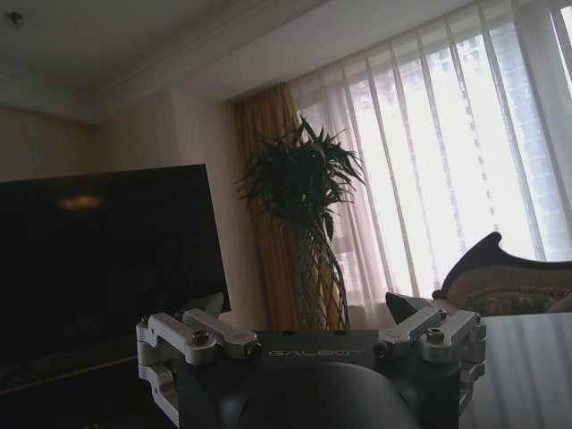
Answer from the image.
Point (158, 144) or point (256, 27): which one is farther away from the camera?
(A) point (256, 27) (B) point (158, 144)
B

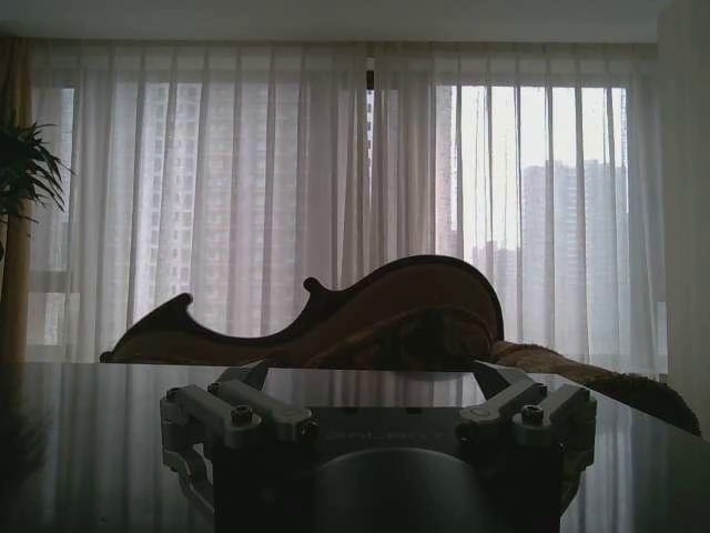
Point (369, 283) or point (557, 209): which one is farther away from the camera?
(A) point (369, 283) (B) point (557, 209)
B

